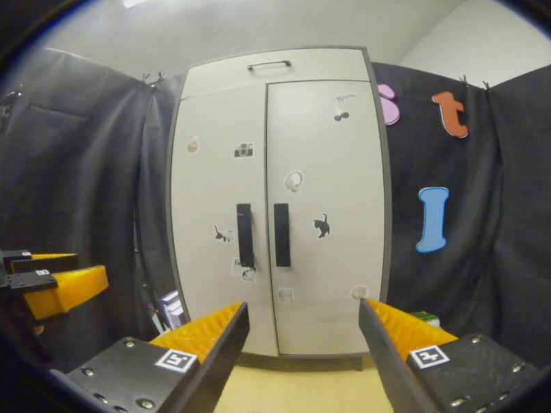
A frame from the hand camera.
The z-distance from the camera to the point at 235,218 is 0.48 meters.
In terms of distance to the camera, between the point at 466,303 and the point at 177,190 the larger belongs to the point at 466,303.
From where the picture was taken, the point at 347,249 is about 0.46 meters away.
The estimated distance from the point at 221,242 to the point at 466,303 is 1.25 meters.
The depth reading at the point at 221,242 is 0.49 meters.
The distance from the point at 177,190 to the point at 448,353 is 0.57 meters.
